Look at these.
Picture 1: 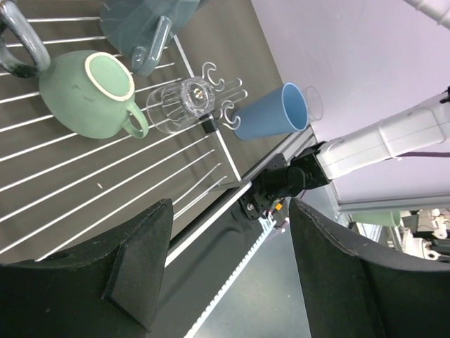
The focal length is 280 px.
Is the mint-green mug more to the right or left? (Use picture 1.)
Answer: left
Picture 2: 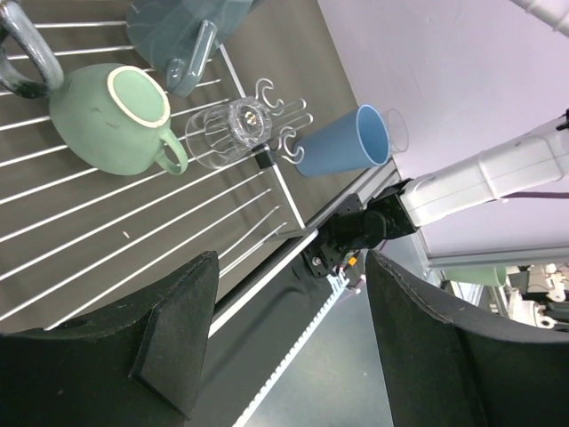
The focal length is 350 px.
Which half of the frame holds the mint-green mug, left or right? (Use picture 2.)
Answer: left
